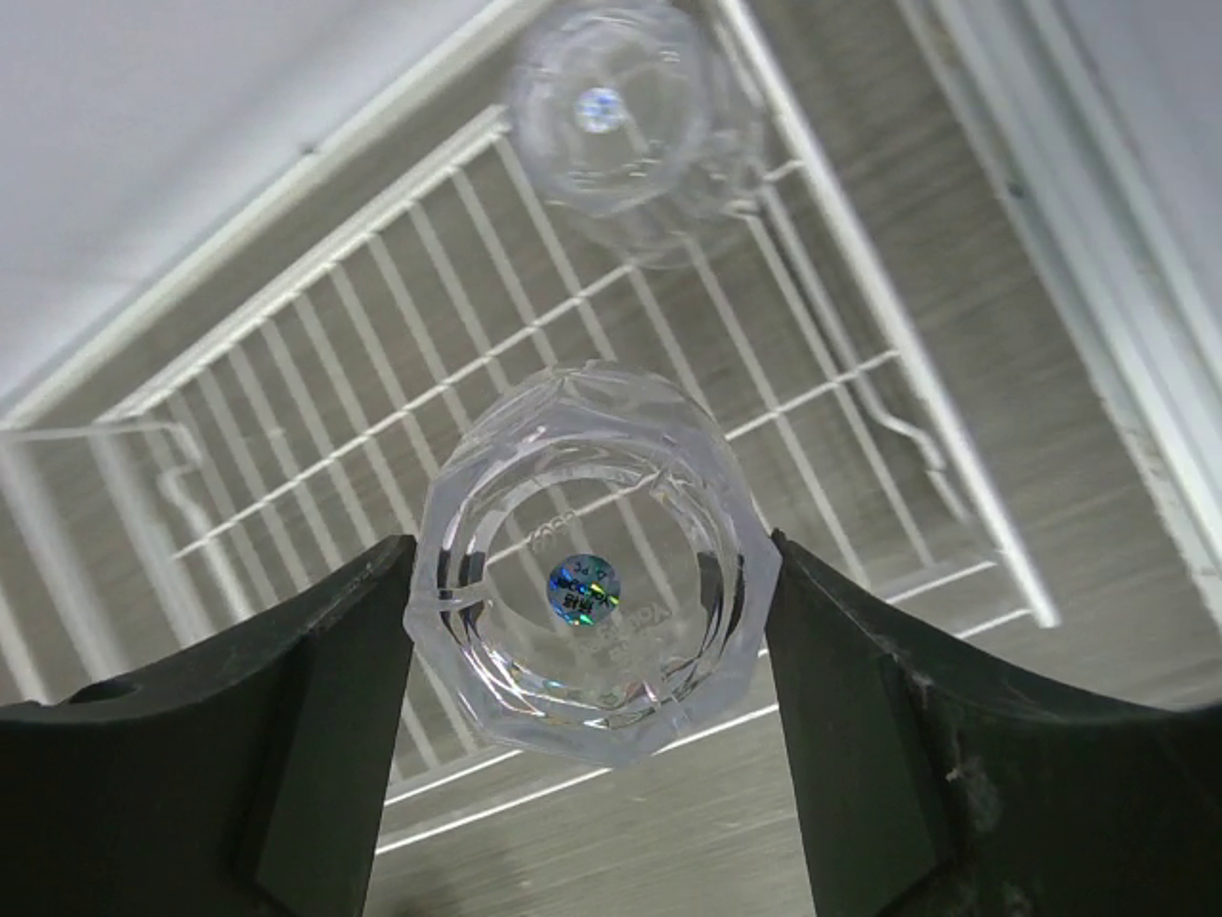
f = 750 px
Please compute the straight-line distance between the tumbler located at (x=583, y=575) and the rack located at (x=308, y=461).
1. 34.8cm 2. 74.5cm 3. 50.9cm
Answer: 1
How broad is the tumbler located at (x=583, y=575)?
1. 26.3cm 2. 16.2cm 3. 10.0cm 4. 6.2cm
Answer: 4
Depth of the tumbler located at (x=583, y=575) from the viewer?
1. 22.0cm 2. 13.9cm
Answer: 2
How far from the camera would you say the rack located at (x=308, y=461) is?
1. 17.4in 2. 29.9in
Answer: 1
